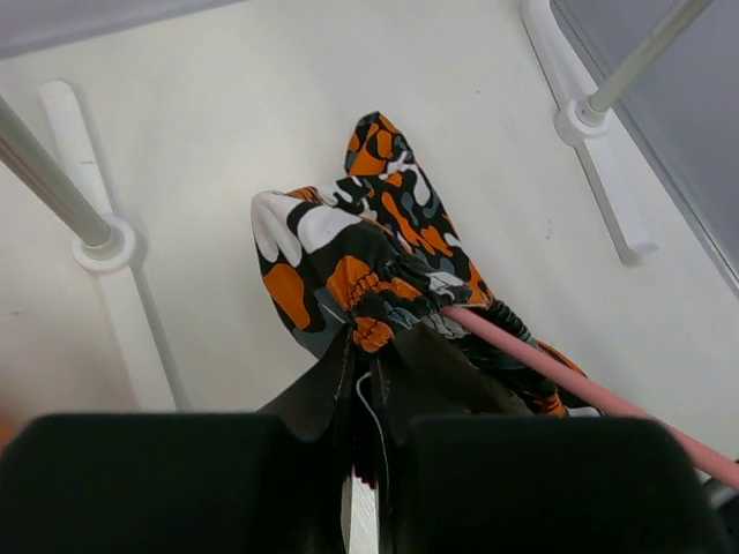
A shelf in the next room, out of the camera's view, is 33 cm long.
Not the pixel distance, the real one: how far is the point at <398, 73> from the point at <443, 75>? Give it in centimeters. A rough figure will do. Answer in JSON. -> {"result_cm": 6}
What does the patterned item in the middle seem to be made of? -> It seems to be made of soft fabric.
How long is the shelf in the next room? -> The shelf in the next room is 33 cm long.
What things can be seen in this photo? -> There is a bunched-up camouflage-patterned cloth, a pink rod, dark gripper fingers, a white surface, and two pale poles attached to white bars.
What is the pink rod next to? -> The pink rod is next to the bunched-up patterned cloth.
